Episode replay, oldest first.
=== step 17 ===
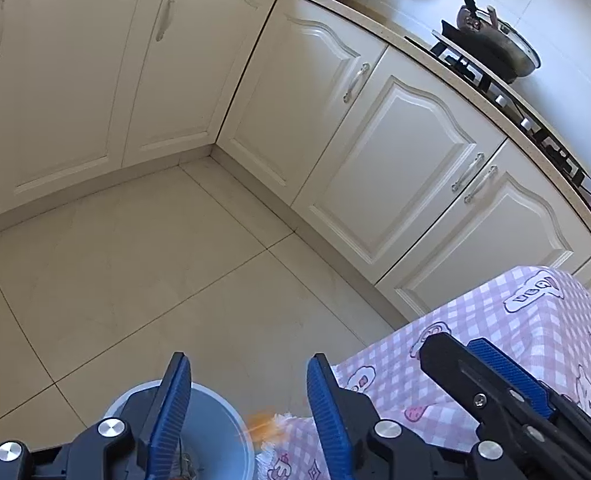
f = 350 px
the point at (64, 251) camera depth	81cm
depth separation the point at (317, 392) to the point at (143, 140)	91cm
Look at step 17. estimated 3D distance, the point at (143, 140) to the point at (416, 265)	95cm
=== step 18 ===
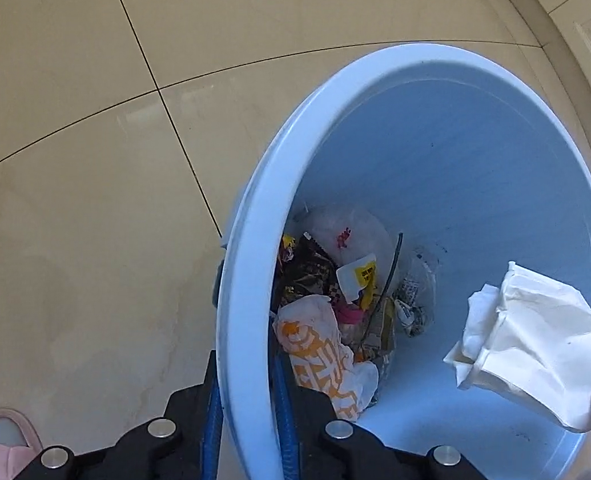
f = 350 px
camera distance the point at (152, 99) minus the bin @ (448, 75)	22cm
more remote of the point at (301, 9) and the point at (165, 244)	The point at (301, 9)
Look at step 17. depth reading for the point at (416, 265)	108cm
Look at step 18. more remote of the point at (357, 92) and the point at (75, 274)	The point at (75, 274)
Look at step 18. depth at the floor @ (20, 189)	28cm
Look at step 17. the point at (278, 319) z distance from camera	102cm
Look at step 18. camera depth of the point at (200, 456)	6cm
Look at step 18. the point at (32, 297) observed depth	28cm
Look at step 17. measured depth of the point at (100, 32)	61cm
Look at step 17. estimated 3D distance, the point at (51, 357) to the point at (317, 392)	79cm
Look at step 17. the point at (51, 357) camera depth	62cm
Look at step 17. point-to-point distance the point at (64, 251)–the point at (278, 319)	65cm
